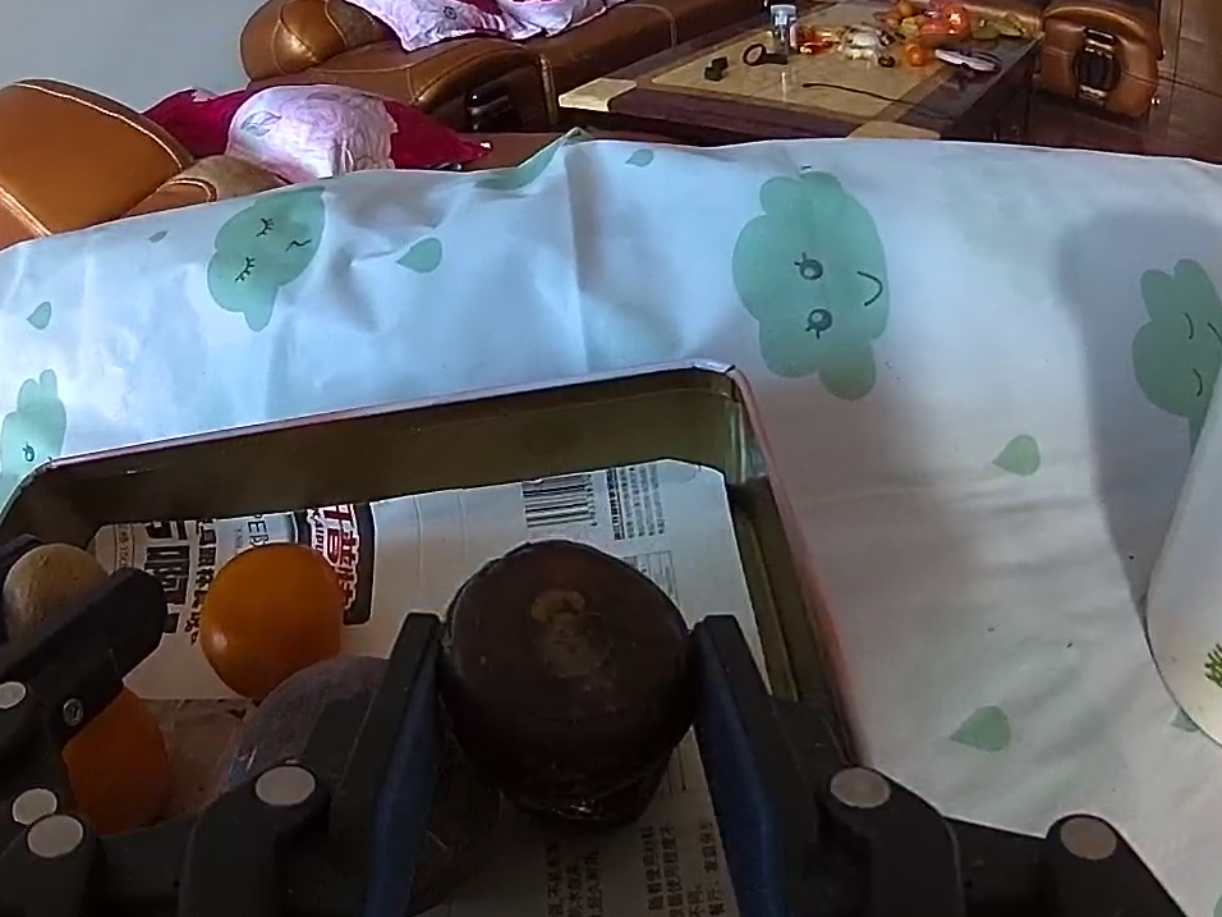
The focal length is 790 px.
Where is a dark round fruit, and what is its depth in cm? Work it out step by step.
Position in the image: (565, 652)
Edges: (448, 619), (678, 742)
Size in pixels = sqrt((678 - 448)**2 + (742 - 619)**2) = 261 px
Actual size ~ 3.7 cm
Depth = focal length * actual size / size in pixels = 790 * 3.7 / 261 = 11.2 cm
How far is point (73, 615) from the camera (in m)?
0.118
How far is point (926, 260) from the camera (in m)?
0.202
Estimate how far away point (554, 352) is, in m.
0.220
